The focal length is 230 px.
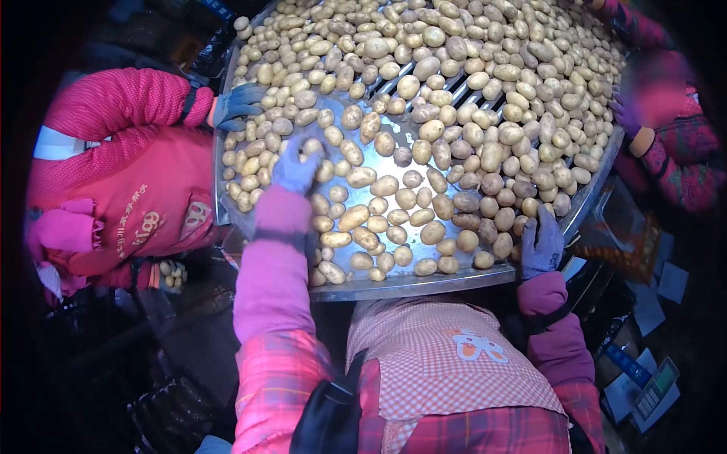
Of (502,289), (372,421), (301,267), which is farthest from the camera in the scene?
(502,289)

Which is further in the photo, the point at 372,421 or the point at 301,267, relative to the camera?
the point at 301,267

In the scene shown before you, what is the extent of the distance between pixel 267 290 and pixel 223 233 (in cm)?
47.6

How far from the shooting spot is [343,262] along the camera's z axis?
488mm

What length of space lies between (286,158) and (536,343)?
516 millimetres

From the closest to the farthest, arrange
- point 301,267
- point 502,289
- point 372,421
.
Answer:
point 372,421
point 301,267
point 502,289

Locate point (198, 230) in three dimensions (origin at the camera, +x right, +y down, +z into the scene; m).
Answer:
(-0.568, -0.027, 0.570)

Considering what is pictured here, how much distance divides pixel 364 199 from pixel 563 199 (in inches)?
16.36

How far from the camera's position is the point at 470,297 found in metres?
0.662

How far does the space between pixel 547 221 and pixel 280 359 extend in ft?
1.435

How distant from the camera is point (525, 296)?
33.4 cm

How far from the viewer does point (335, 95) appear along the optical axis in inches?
16.78

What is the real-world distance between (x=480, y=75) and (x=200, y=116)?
612 mm

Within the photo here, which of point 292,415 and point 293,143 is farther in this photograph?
point 293,143

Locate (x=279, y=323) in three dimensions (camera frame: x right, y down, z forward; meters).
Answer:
(-0.121, 0.103, 0.252)

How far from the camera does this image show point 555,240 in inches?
12.64

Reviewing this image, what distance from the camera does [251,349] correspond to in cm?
21.0

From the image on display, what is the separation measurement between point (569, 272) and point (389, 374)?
0.944 metres

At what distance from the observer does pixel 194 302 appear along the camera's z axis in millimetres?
1563

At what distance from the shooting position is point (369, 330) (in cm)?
45.7

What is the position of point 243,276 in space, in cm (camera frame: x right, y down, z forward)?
(-18.1, 5.0, 27.2)

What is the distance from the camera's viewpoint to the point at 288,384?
7.07 inches

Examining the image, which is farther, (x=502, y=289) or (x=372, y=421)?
(x=502, y=289)
